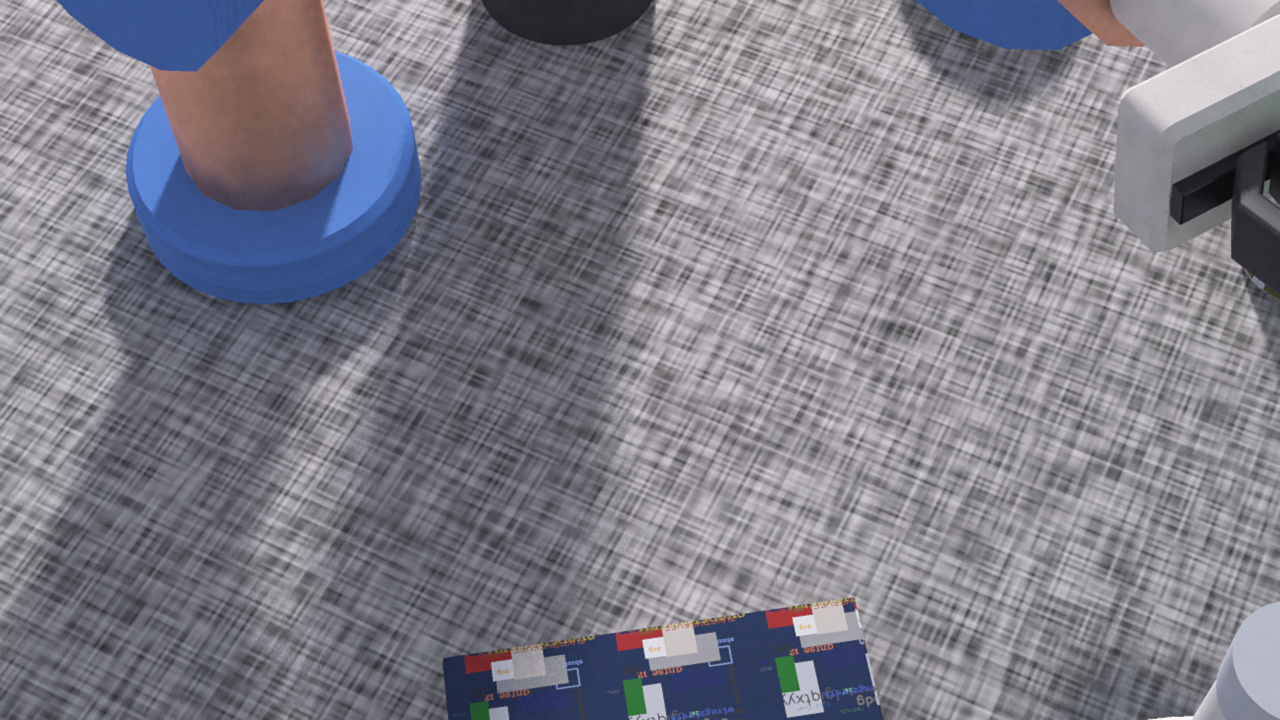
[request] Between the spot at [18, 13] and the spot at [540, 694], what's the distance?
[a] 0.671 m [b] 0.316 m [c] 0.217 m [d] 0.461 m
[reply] [d]
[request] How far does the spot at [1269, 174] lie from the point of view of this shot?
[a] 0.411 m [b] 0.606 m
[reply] [b]
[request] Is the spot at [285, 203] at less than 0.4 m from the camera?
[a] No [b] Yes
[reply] [a]
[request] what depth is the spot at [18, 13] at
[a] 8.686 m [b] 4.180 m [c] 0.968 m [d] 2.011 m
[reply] [c]
